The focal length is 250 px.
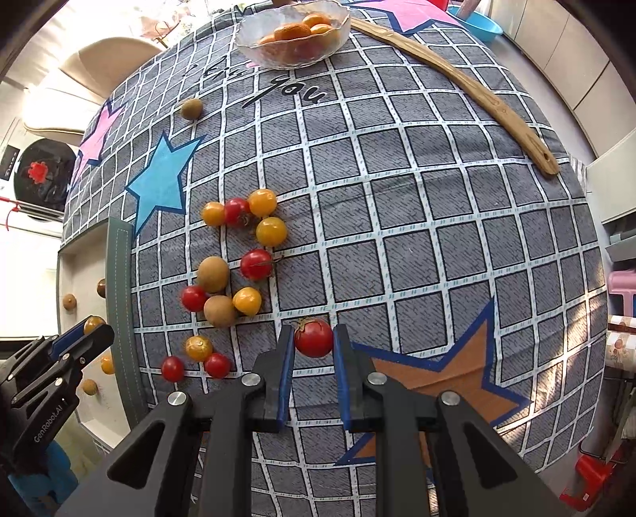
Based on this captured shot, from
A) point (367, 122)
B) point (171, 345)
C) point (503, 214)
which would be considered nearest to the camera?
point (503, 214)

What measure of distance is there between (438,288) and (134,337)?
28.2 centimetres

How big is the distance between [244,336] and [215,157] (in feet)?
0.524

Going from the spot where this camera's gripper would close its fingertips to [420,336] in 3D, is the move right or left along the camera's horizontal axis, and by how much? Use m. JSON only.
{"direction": "right", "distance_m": 0.070}

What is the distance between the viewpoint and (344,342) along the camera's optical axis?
0.099 m

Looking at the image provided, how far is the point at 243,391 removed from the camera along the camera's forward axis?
2.69 inches

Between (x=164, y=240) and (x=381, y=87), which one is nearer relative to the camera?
(x=381, y=87)

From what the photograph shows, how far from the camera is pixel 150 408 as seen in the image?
19.2cm

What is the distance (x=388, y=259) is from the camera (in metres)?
0.156

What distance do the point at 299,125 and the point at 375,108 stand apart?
6.7 centimetres

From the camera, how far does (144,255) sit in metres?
0.207

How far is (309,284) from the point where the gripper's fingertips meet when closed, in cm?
4.6

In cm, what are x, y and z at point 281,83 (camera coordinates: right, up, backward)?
(-3.0, 18.4, -18.6)

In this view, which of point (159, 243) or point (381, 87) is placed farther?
point (159, 243)

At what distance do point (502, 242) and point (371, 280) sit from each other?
0.105 metres

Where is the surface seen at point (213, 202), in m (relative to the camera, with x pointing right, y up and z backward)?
(-0.077, 0.053, -0.174)

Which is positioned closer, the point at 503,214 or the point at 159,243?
the point at 503,214

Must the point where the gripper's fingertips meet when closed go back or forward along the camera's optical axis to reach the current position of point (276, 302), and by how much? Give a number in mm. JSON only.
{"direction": "forward", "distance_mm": 40}

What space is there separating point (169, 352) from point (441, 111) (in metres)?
0.321

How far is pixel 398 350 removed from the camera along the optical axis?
0.487ft

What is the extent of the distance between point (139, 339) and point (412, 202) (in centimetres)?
27.8

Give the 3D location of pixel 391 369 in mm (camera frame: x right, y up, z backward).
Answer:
(53, -65, -148)

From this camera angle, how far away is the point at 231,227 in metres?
0.184

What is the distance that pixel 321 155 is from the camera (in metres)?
0.173

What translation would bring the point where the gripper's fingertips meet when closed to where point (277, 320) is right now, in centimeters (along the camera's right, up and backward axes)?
(-2.5, 0.2, -3.8)

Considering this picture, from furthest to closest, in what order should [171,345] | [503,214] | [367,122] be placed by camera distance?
[171,345] > [367,122] > [503,214]

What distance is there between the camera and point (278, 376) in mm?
77
